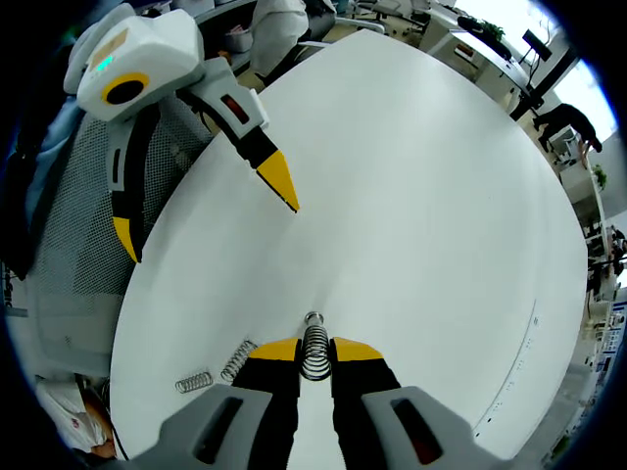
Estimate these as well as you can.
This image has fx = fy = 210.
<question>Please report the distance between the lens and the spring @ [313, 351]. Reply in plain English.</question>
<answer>In camera coordinates, the spring @ [313, 351] has a depth of 10.0 centimetres.</answer>
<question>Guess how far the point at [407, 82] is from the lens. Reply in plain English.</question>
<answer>Looking through the camera, the point at [407, 82] is about 25.9 centimetres away.</answer>
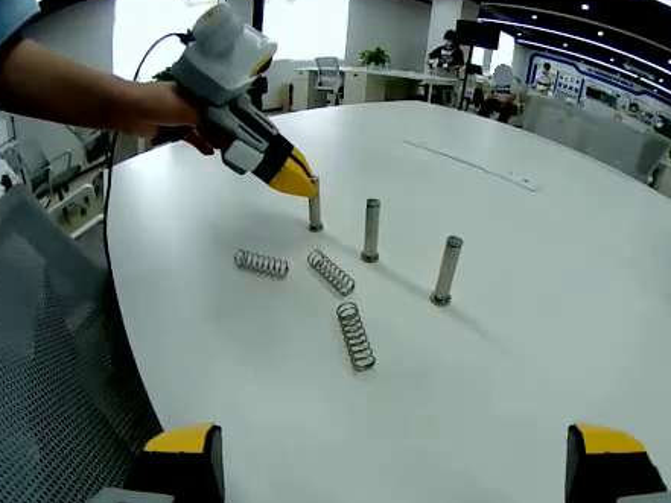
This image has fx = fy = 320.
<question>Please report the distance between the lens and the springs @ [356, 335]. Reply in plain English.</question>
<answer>In camera coordinates, the springs @ [356, 335] has a depth of 21.0 centimetres.</answer>
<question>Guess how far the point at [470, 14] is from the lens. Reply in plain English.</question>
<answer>Looking through the camera, the point at [470, 14] is about 440.1 centimetres away.</answer>
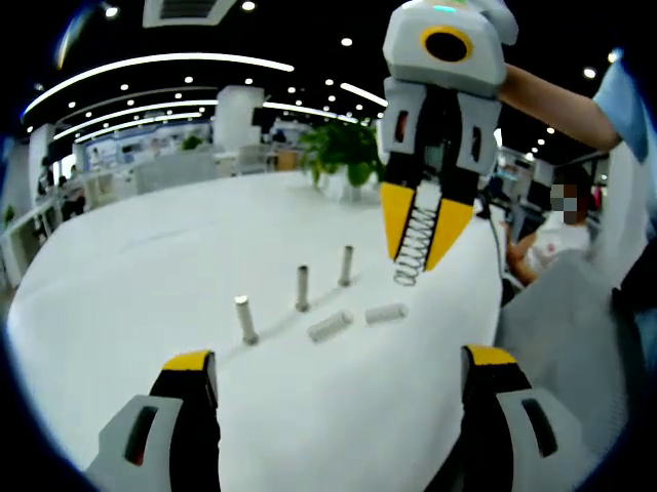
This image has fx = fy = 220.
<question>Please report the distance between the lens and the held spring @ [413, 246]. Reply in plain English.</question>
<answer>In camera coordinates, the held spring @ [413, 246] has a depth of 12.6 centimetres.</answer>
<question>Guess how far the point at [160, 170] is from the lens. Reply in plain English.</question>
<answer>Looking through the camera, the point at [160, 170] is about 71.3 centimetres away.</answer>
